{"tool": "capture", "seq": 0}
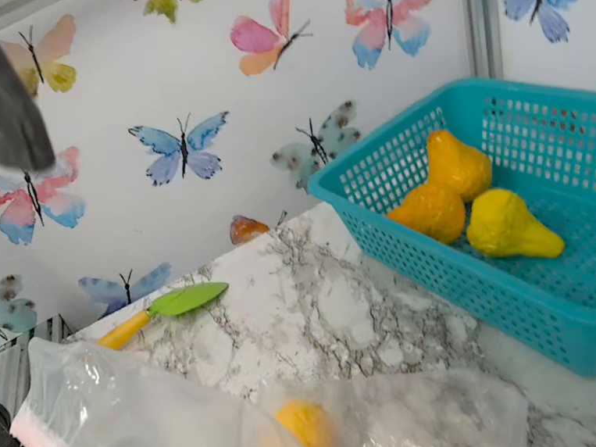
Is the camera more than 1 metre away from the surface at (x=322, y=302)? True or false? False
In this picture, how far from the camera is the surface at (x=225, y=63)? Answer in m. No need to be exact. 0.71 metres
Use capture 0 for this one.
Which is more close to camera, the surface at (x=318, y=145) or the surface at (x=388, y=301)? The surface at (x=388, y=301)
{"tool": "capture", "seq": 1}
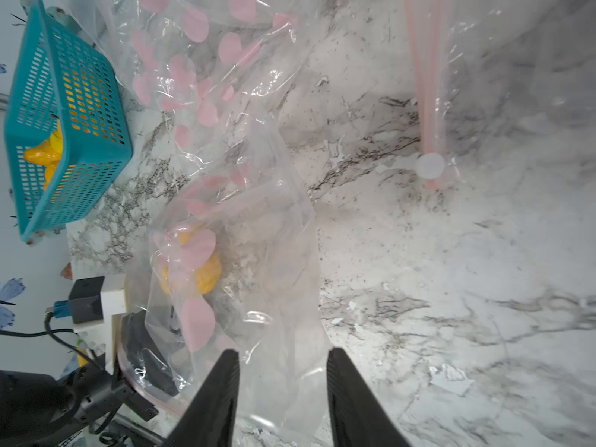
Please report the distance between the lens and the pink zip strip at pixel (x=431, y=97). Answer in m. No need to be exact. 0.19 metres
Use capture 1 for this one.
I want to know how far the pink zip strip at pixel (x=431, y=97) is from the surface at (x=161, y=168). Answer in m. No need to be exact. 0.35 metres
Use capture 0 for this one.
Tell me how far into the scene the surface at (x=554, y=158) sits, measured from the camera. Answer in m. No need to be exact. 0.64 metres
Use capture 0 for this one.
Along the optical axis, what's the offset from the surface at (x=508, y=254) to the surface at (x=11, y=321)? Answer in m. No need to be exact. 0.14 metres
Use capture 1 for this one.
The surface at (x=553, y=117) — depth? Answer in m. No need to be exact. 0.16 metres
